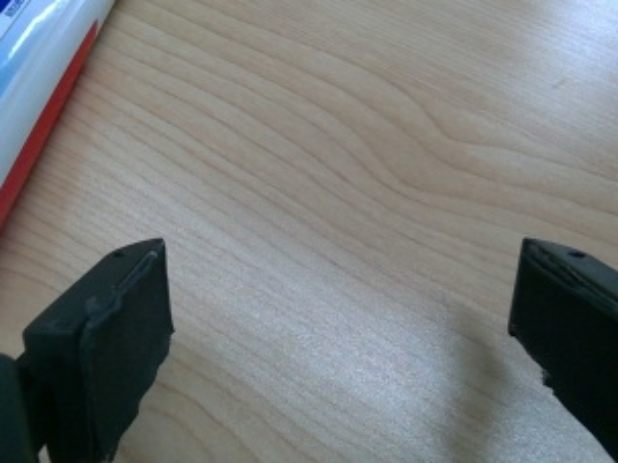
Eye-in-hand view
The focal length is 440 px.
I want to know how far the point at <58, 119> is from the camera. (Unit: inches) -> 5.8 in
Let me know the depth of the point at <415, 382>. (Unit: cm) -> 10.8 cm
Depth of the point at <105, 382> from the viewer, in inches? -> 2.5 in
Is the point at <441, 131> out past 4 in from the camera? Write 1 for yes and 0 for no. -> 1
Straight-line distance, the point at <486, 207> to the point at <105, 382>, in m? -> 0.112 m
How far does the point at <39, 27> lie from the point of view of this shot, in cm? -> 13.2 cm
